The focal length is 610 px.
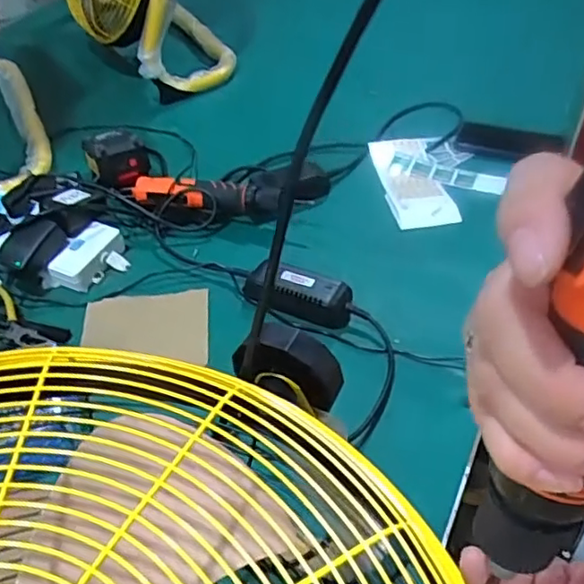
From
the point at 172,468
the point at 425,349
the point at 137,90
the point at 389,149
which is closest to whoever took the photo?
the point at 172,468

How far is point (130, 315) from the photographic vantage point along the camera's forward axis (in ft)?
2.420

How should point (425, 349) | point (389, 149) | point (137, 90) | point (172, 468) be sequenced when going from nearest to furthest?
point (172, 468)
point (425, 349)
point (389, 149)
point (137, 90)

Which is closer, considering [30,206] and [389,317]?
[389,317]

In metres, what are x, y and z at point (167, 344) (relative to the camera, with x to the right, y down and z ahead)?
(-0.146, 0.061, 0.717)

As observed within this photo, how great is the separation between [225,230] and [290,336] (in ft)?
1.684

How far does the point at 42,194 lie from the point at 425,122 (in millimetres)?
676

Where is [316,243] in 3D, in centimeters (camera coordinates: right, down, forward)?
(3.3, -6.6, 83.5)

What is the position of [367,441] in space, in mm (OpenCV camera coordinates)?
(75, 148, 608)

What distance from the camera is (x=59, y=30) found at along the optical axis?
4.211 ft

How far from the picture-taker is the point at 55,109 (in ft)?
3.859

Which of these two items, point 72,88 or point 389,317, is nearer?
point 389,317

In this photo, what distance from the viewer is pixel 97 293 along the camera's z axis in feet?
2.537

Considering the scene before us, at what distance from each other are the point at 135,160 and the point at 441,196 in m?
0.448

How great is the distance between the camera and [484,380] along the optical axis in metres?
0.194

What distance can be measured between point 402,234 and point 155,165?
418 millimetres

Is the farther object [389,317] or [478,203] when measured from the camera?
[478,203]

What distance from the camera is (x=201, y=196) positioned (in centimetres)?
85.4

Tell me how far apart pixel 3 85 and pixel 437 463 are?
1.008 metres

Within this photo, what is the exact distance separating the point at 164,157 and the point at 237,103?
0.814 feet

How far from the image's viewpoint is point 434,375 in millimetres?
671

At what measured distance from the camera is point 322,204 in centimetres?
89.5

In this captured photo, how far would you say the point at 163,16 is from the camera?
101.9cm
